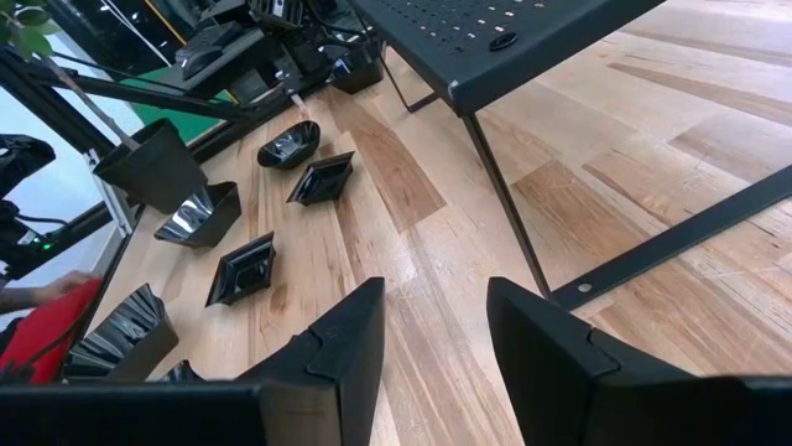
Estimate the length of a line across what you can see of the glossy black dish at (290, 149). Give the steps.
Physical size: about 8.2 cm
Opposite edges: (263, 167), (319, 128)
Size in the image = sqrt((319 - 263)^2 + (167 - 128)^2) = 68 px
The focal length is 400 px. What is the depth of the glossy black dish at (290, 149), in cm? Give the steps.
Distance = focal length * physical size / size in the image = 400 * 8.2 / 68 = 48.2 cm
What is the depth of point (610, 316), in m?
0.19
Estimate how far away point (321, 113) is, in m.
0.58
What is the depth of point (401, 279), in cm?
27.4
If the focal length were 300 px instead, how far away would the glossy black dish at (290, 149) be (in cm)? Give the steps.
Distance = focal length * physical size / size in the image = 300 * 8.2 / 68 = 36.2 cm
